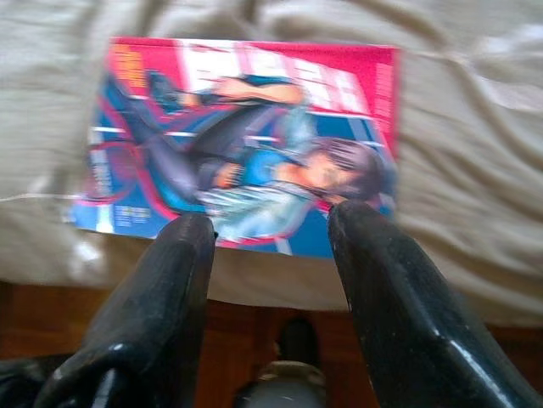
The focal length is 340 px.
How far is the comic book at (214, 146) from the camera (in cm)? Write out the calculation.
Actual size ~ 21.9 cm
Endpoints: (88, 142), (393, 153)
Size in pixels = sqrt((393 - 88)**2 + (153 - 142)**2) = 305 px
Distance = focal length * actual size / size in pixels = 340 * 21.9 / 305 = 24.4 cm
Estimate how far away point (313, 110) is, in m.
0.231
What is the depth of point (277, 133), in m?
0.231
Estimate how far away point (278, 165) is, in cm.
22.8
